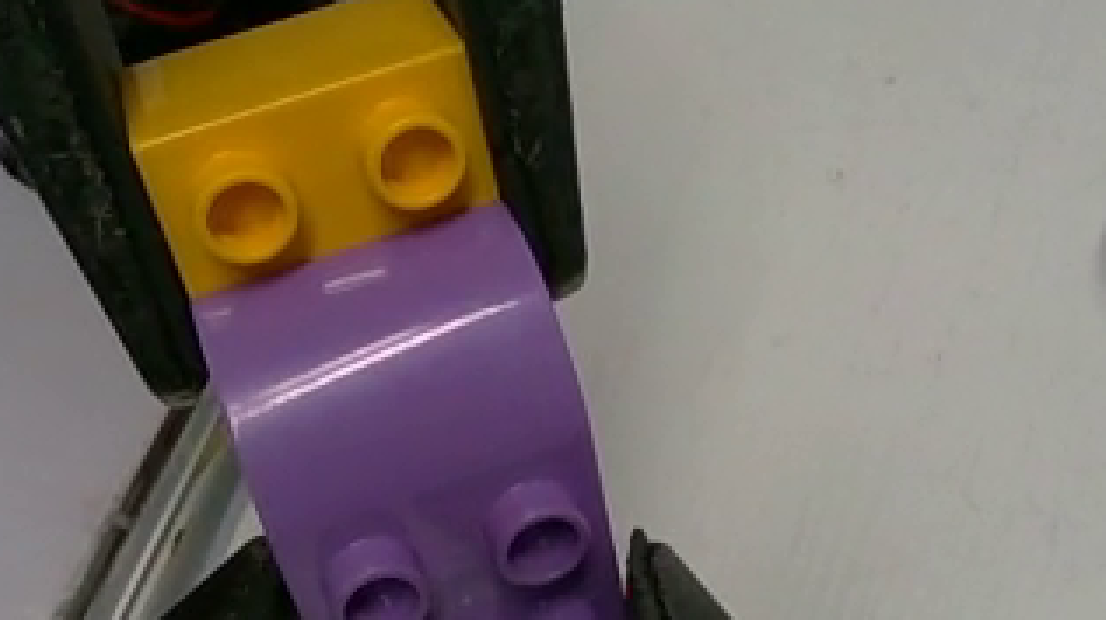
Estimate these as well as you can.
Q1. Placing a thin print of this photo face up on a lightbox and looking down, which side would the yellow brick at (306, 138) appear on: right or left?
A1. left

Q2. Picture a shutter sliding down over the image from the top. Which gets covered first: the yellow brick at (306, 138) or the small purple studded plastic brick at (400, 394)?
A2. the yellow brick

